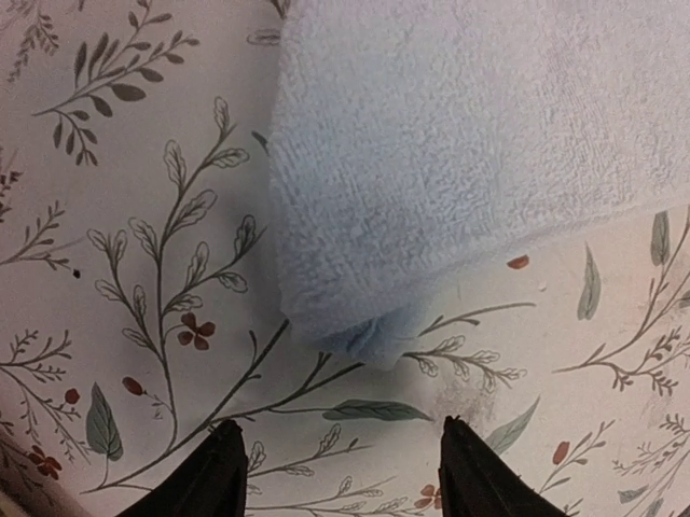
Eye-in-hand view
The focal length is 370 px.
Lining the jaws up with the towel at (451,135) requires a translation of 3.2 cm to the right and 7.5 cm up.
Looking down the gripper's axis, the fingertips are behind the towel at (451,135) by 4.5 cm.
